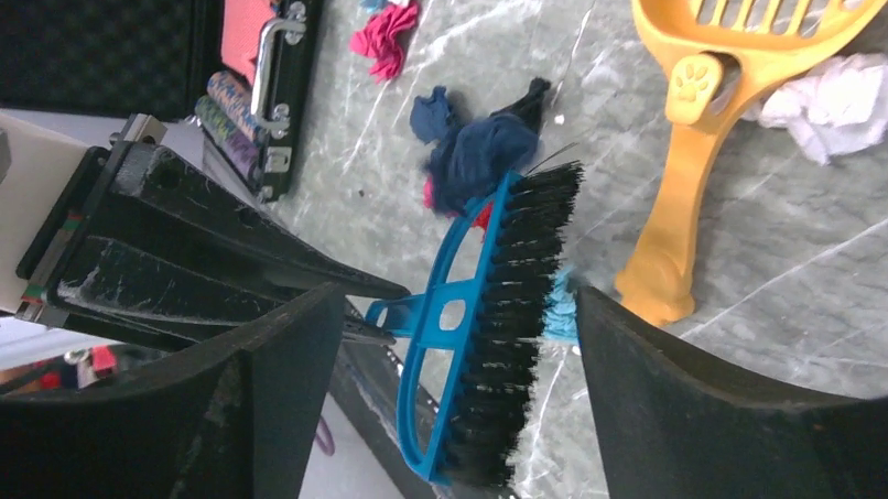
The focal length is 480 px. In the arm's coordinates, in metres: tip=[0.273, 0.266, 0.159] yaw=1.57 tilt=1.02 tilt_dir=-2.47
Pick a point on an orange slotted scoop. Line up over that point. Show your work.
Orange slotted scoop: at (777, 53)
Where the gripper would land: (492, 283)
Gap right in the image ≈ 0.053 m
Gap up in the image ≈ 0.082 m
Image right, in the arm's axes = (cos(yaw), sin(yaw)) = (cos(1.57), sin(1.57)) = (0.001, 1.000)
Image up, in the arm's axes = (-sin(yaw), cos(yaw)) = (-1.000, 0.001)
Move = gap right × image right + gap up × image up = 0.053 × (0.001, 1.000) + 0.082 × (-1.000, 0.001) = (-0.082, 0.053) m
New position = tip + move = (0.273, 0.266) + (-0.082, 0.053) = (0.191, 0.319) m
Length of the move = √((-0.082)² + 0.053²) = 0.098 m
Lined up already (within 0.02 m)? 0.098 ≥ 0.02, so no
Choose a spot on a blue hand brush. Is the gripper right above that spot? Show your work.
Blue hand brush: at (491, 342)
Where the gripper would land: (492, 283)
Gap right in the image ≈ 0.007 m
Gap up in the image ≈ -0.016 m
Image right, in the arm's axes = (cos(yaw), sin(yaw)) = (cos(1.57), sin(1.57)) = (0.001, 1.000)
Image up, in the arm's axes = (-sin(yaw), cos(yaw)) = (-1.000, 0.001)
Move = gap right × image right + gap up × image up = 0.007 × (0.001, 1.000) + (-0.016) × (-1.000, 0.001) = (0.016, 0.007) m
New position = tip + move = (0.273, 0.266) + (0.016, 0.007) = (0.289, 0.273) m
Length of the move = √(0.016² + 0.007²) = 0.017 m
Lined up (within 0.02 m)? 0.017 < 0.02, so yes
